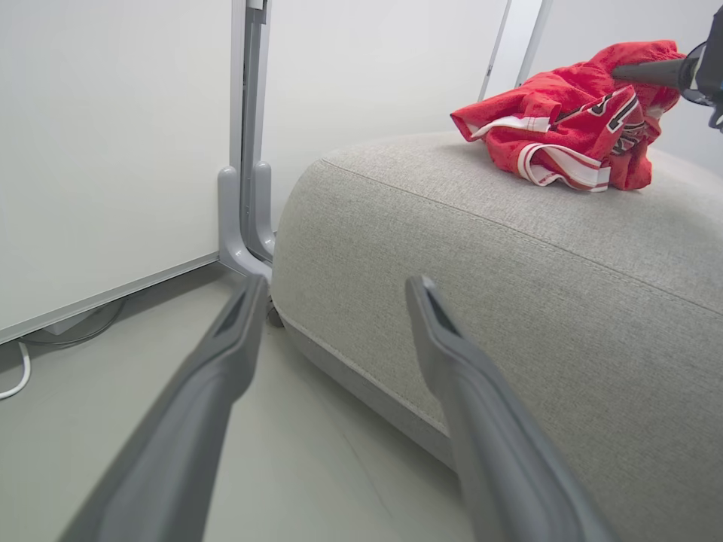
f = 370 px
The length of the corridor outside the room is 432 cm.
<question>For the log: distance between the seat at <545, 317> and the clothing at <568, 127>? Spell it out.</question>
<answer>One hundred eighty-three millimetres.</answer>
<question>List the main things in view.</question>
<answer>Grey upholstered seat, red garment, white panels, gripper fingers, cables, floor</answer>
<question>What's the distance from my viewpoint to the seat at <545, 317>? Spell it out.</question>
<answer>Two hundred ninety millimetres.</answer>
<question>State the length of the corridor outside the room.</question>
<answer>The corridor outside the room is 432 cm long.</answer>
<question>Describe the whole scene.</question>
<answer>A rounded, grey fabric-covered piece of furniture stands on a smooth grey floor beside white panels with grey frames. A crumpled red garment with white trim lies on top of it, with a dark gripper reaching in from the right. Two grey gripper fingers extend up from the bottom of the view.</answer>
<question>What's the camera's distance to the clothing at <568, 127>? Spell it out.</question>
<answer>Three hundred forty millimetres.</answer>
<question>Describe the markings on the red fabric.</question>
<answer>The red fabric has white trim bands and dark lettering outlined in white.</answer>
